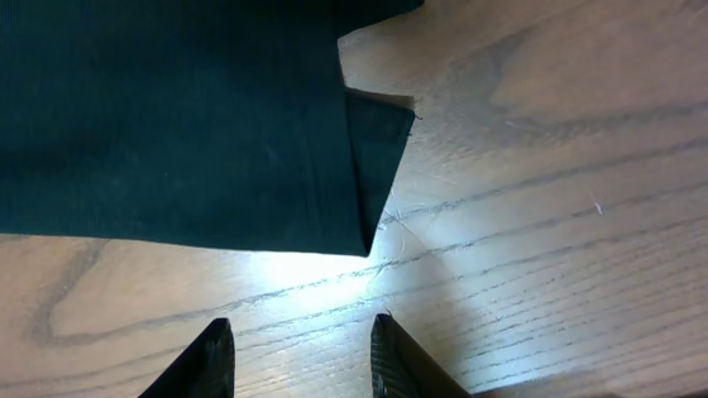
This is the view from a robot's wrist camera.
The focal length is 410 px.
| gripper-frame vertical shift to the black cloth at (128, 108) | 4 centimetres up. |
| TCP lateral offset to the black cloth at (128, 108) | 6 centimetres to the left. |
| fingers to the black cloth at (128, 108) forward along the approach axis | 8 centimetres. |
